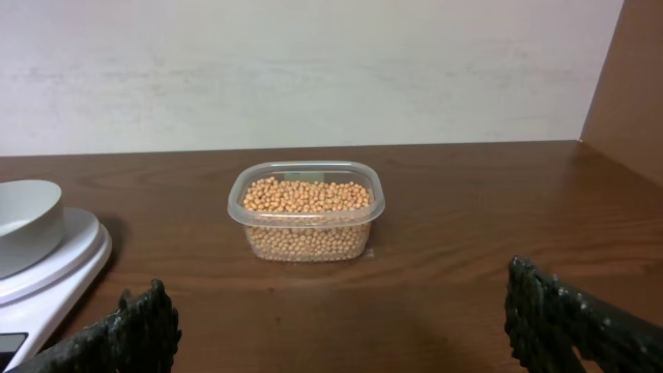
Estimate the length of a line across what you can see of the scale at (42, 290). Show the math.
True span ≈ 5.8 cm
Edge pixels: (19, 272), (69, 310)
Span in the image = √((69 − 19)² + (310 − 272)²) = 63 px
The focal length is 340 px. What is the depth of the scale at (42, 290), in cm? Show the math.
Depth = focal length × true span ÷ span in the image = 340 × 5.8 ÷ 63 = 31.3 cm
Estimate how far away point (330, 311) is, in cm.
30.7
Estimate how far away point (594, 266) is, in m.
0.35
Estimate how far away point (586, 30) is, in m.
0.55
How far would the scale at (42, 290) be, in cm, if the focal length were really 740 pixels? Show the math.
Depth = focal length × true span ÷ span in the image = 740 × 5.8 ÷ 63 = 68.1 cm
